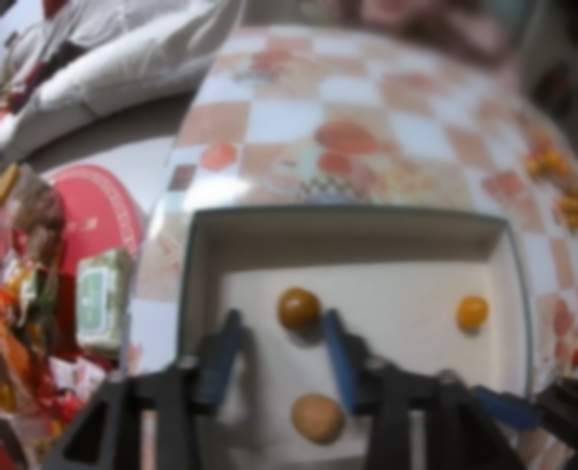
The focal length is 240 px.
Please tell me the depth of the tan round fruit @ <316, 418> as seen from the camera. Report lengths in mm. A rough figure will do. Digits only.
88

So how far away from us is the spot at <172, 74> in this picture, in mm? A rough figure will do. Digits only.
710

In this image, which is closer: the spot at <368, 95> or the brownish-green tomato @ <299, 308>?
brownish-green tomato @ <299, 308>

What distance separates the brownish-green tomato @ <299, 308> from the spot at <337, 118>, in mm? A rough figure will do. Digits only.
170

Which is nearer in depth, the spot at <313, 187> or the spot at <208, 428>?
spot at <208, 428>

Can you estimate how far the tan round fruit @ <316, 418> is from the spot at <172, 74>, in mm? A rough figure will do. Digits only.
1040

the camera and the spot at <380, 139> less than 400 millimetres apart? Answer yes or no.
yes

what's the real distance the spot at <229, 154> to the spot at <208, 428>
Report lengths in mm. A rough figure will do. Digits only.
190

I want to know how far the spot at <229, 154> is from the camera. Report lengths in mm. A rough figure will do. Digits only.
181

